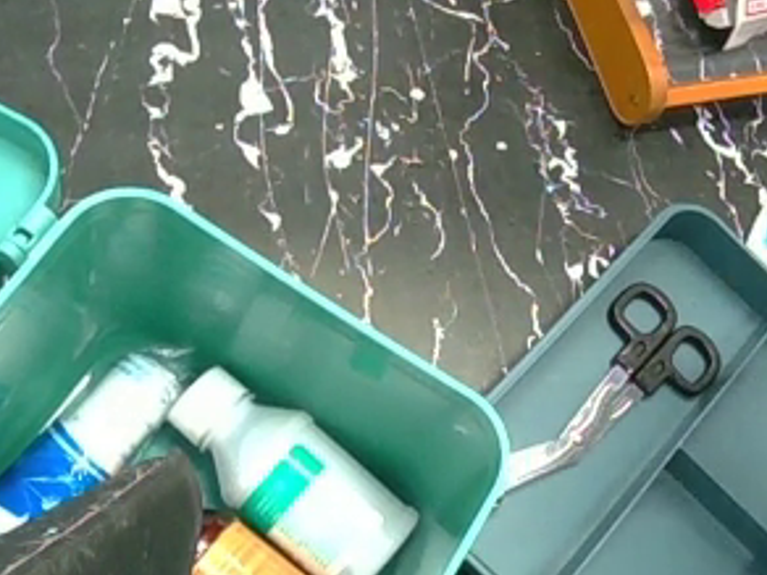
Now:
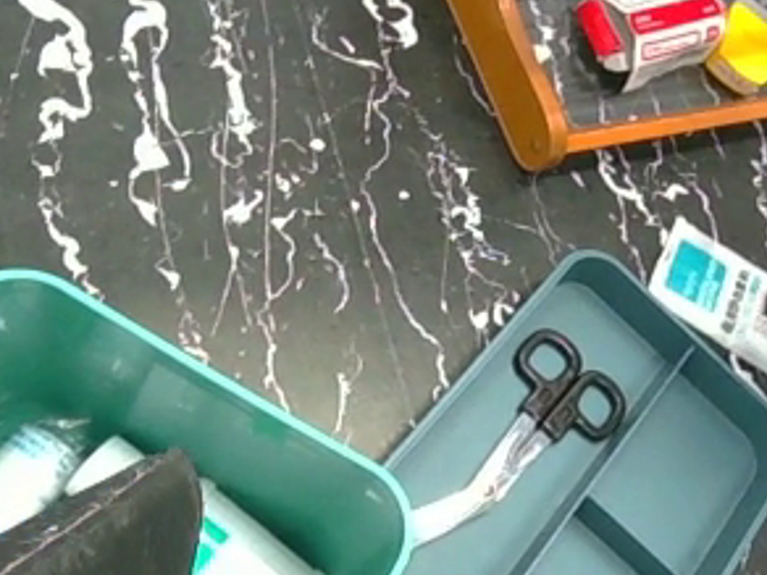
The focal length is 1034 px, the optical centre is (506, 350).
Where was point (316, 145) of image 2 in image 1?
[416, 95]
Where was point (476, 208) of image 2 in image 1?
[573, 161]
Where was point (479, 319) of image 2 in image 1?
[574, 270]
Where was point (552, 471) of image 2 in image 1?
[645, 424]
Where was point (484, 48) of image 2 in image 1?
[585, 3]
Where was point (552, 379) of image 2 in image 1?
[647, 333]
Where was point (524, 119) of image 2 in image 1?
[623, 73]
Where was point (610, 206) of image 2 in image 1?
[709, 163]
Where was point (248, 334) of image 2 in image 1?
[346, 277]
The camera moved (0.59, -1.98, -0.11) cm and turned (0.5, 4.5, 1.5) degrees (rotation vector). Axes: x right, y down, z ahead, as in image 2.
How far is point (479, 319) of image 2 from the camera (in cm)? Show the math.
In image 1: (574, 270)
Lens distortion: small
Without the rotation = (574, 270) rotated by (-0.5, -4.5, -1.5) degrees = (491, 279)
Shift in y = 279 - 319 = -40 px
Pixels from centre = 279 - 350 = -71 px
Depth = (focal length * move down - pixels from centre * move ahead) / shift = (1034 * (-1.98) - (-71) * (-0.11)) / (-40) = (-2047.32 - 7.81) / (-40) = -2055.13 / (-40) = 51.4 cm
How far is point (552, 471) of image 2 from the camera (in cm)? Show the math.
In image 1: (645, 424)
Lens distortion: small
Without the rotation = (645, 424) rotated by (-0.5, -4.5, -1.5) degrees = (565, 430)
Shift in y = 430 - 471 = -41 px
Pixels from centre = 430 - 350 = 80 px
Depth = (focal length * move down - pixels from centre * move ahead) / shift = (1034 * (-1.98) - 80 * (-0.11)) / (-41) = (-2047.32 - (-8.8)) / (-41) = -2038.52 / (-41) = 49.7 cm
